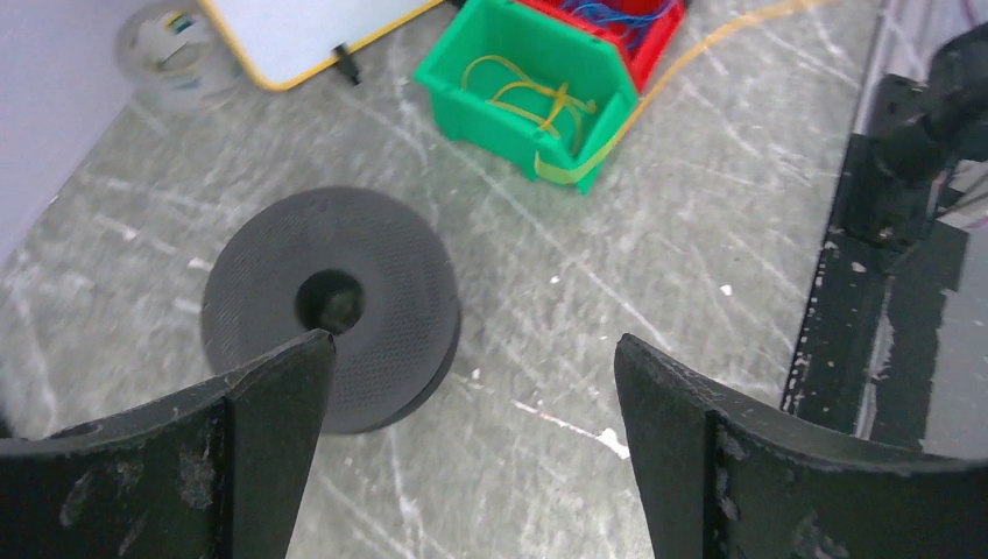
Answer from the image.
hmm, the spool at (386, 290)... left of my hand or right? left
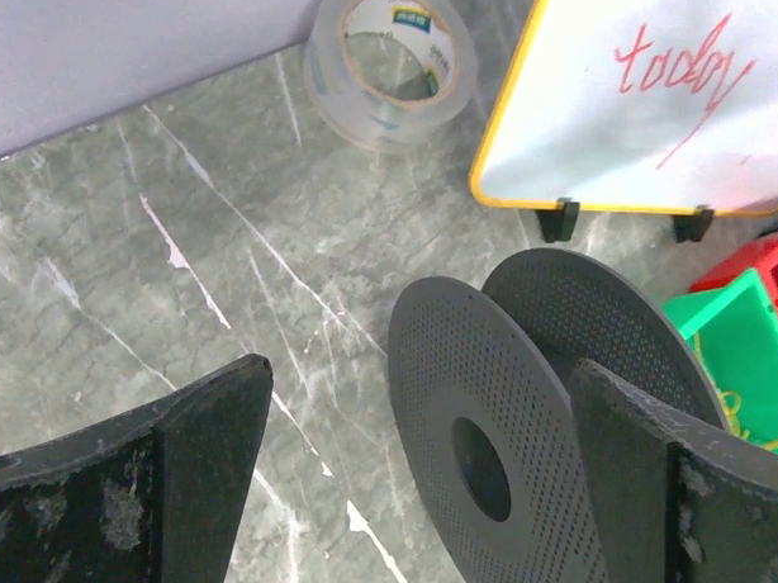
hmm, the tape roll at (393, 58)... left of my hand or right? left
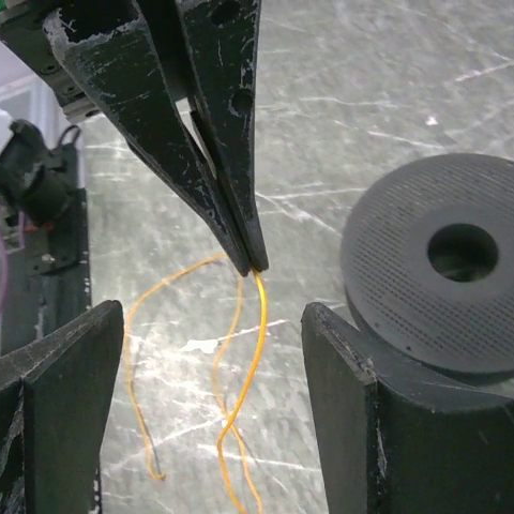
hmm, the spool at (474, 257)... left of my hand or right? right
